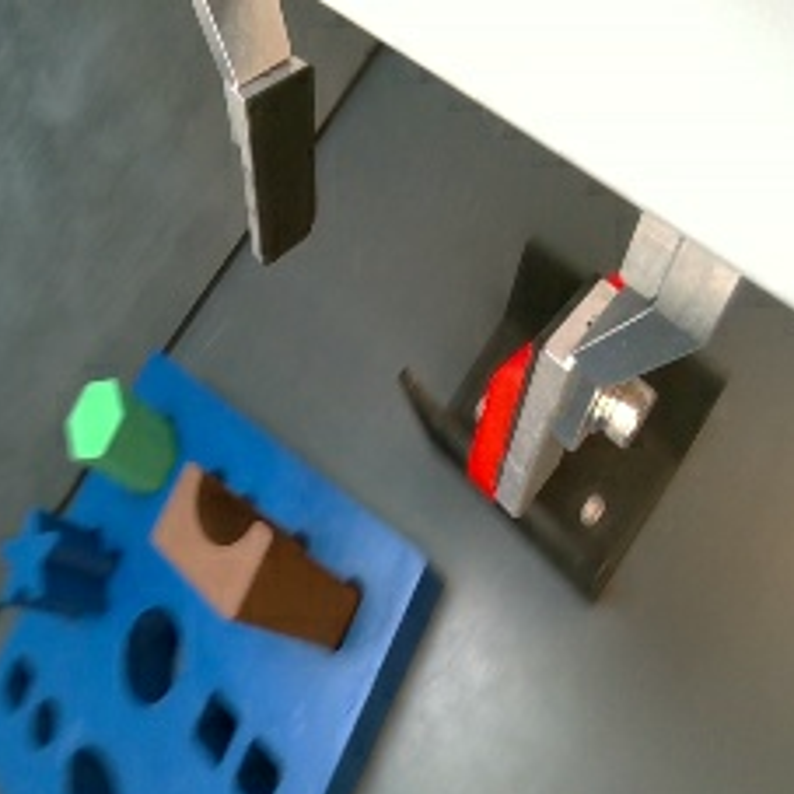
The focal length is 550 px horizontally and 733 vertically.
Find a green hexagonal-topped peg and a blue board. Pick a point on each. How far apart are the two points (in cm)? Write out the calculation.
Green hexagonal-topped peg: at (110, 431), depth ≈ 31.0 cm
Blue board: at (155, 743), depth ≈ 30.8 cm
Offset across the image ≈ 13.5 cm
Depth offset = 31.0 - 30.8 = 0.2 cm
Straight-line distance = √(offset across the image² + depth offset²) = √(13.5² + 0.2²) = 13.5 cm
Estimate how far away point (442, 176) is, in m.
0.400
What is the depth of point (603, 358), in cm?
9.7
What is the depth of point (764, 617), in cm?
26.8
